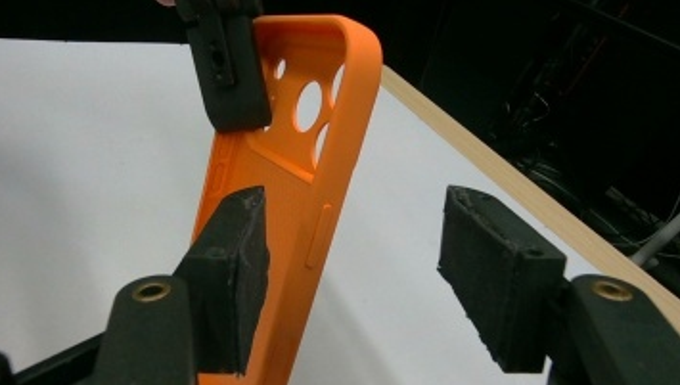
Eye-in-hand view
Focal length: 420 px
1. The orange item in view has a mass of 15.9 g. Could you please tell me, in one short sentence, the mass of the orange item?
The orange item has a mass of 15.9 g.
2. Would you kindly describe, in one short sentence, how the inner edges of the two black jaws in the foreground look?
The inner edges of the jaws look rough and jagged.
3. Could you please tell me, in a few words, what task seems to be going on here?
Handling a phone case with grippers
4. depth of the case located at [299, 156]
(in mm) Tell me briefly.
That's 142 millimeters.
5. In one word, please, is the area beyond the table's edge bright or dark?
Dark
